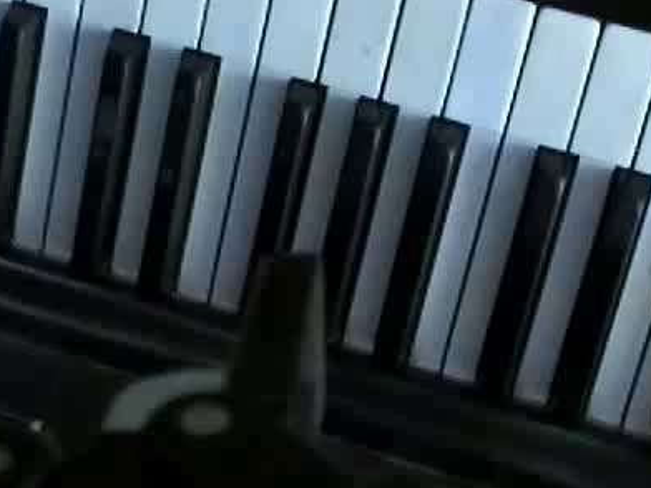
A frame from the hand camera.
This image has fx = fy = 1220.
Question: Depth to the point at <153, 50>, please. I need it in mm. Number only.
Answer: 457

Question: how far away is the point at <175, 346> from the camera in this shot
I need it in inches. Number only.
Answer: 18.4

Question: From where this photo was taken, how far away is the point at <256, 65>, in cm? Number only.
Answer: 45.0

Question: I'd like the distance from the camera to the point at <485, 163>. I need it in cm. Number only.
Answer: 43.7

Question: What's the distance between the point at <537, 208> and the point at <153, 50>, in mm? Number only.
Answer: 154

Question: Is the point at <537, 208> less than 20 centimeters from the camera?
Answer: No

